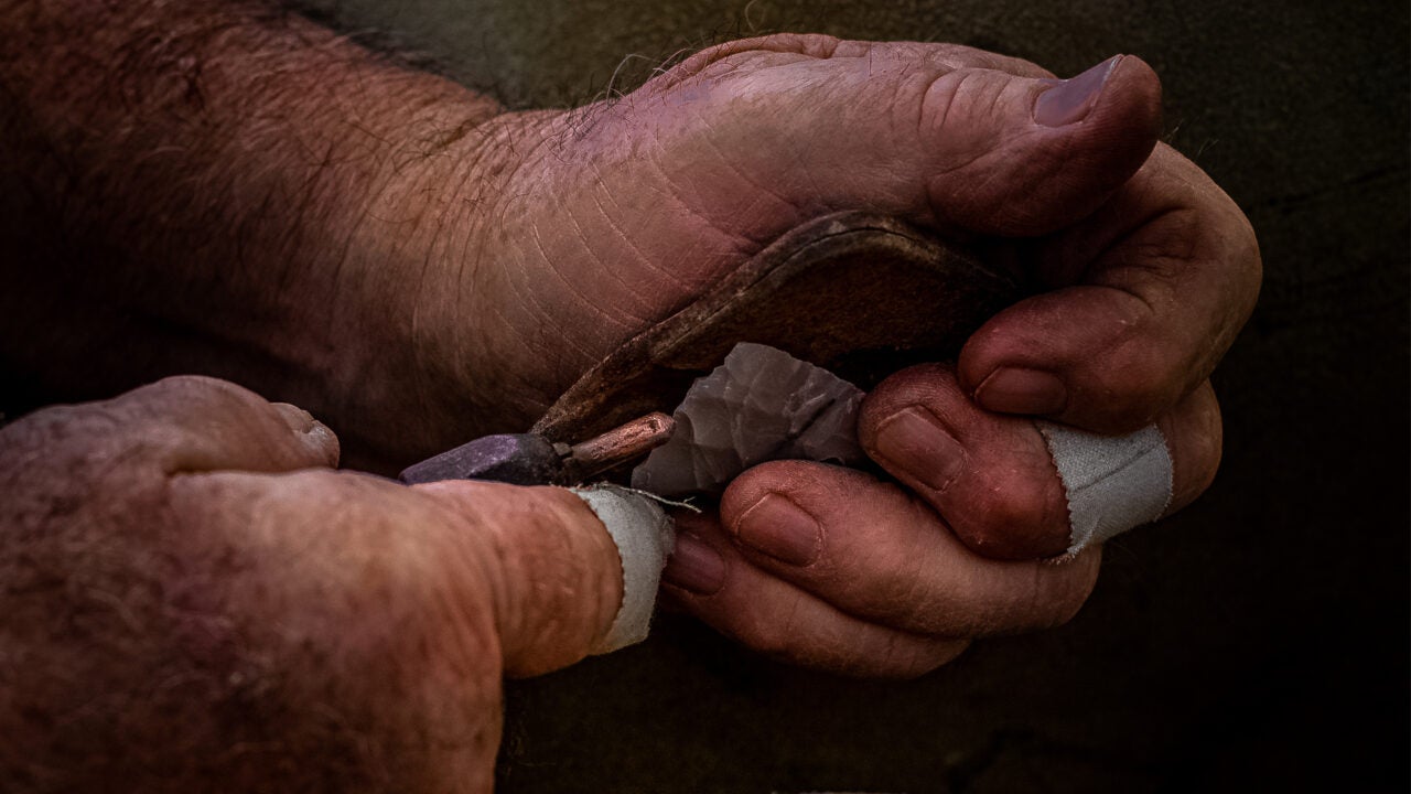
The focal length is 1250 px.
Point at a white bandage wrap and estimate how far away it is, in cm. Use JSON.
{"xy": [635, 557], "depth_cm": 17.5}
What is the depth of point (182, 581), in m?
0.125
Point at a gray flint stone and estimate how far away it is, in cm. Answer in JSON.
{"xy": [754, 421], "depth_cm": 20.0}
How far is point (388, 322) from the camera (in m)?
0.239
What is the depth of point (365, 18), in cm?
27.4
